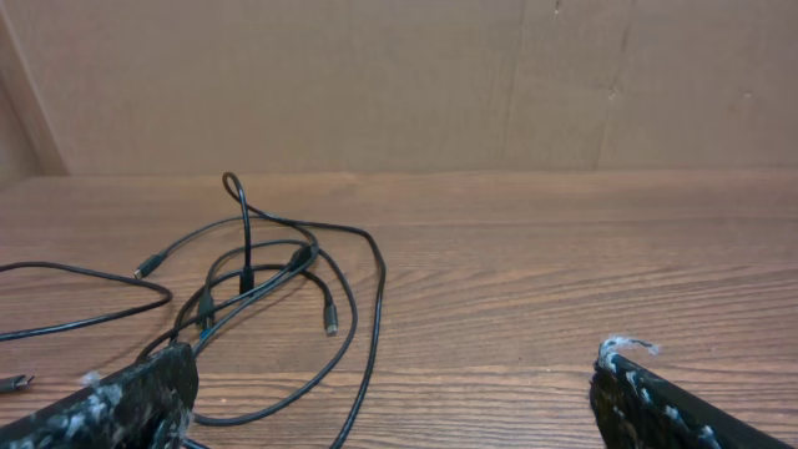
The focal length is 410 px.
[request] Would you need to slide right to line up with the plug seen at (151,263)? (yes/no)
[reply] no
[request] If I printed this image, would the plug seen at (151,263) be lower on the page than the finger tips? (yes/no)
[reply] no
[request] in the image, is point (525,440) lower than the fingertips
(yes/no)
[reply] yes
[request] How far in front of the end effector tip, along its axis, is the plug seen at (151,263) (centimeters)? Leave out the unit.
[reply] 27.7
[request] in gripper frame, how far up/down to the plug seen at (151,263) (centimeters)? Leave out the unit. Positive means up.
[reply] -14.2
